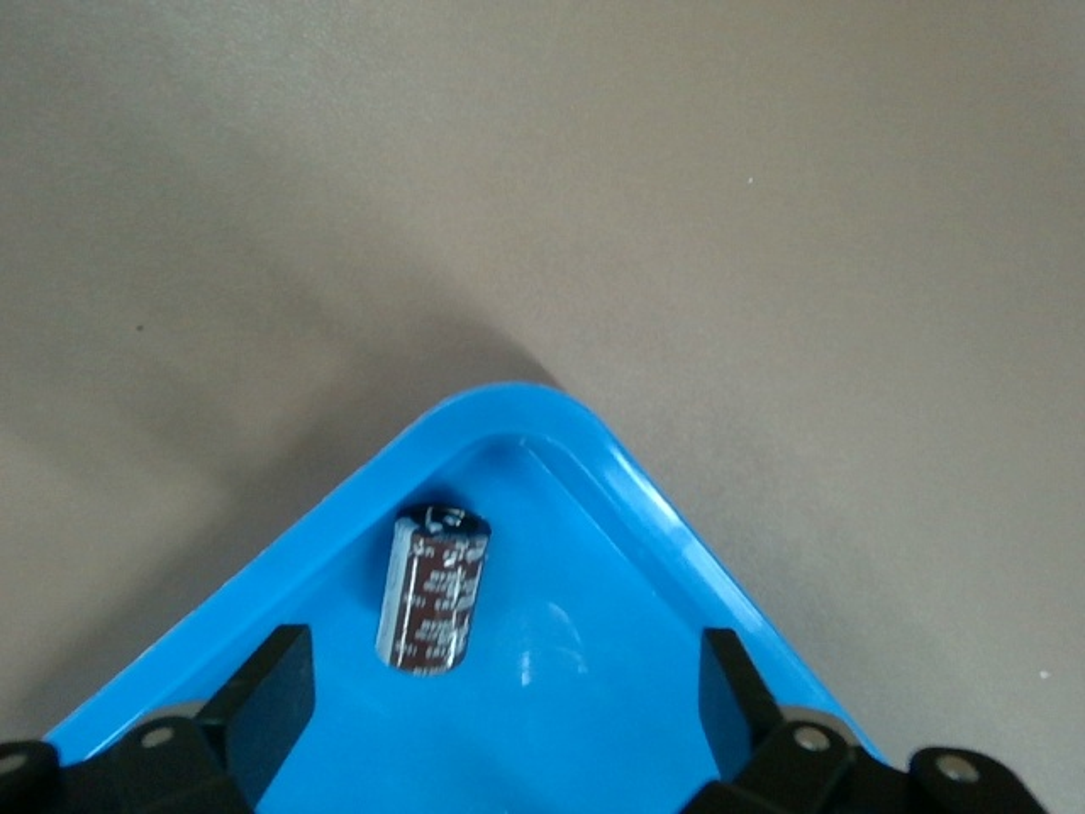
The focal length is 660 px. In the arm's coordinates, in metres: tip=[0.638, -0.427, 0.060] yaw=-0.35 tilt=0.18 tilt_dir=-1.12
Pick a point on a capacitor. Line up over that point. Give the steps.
Capacitor: pixel (438, 541)
Going straight down, the gripper lands at: (494, 559)
Gap right in the image ≈ -0.018 m
Gap up in the image ≈ 0.019 m
Image right, in the arm's axes = (cos(yaw), sin(yaw)) = (cos(-0.35), sin(-0.35)) = (0.939, -0.343)
Image up, in the arm's axes = (-sin(yaw), cos(yaw)) = (0.343, 0.939)
Move = gap right × image right + gap up × image up = -0.018 × (0.939, -0.343) + 0.019 × (0.343, 0.939) = (-0.010, 0.024) m
New position = tip + move = (0.638, -0.427) + (-0.010, 0.024) = (0.628, -0.403) m
Length of the move = √((-0.010)² + 0.024²) = 0.026 m
Already lined up (within 0.02 m)? 0.026 ≥ 0.02, so no
